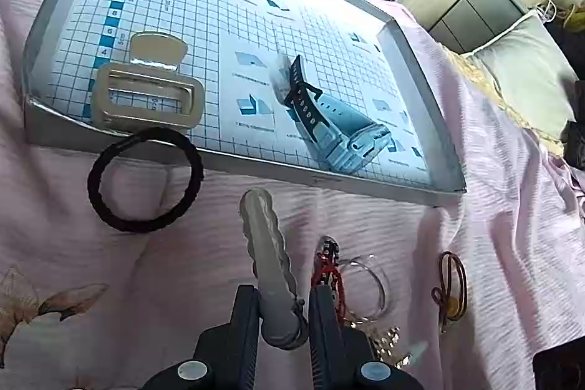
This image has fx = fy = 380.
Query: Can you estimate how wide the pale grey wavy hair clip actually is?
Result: 1.3 cm wide.
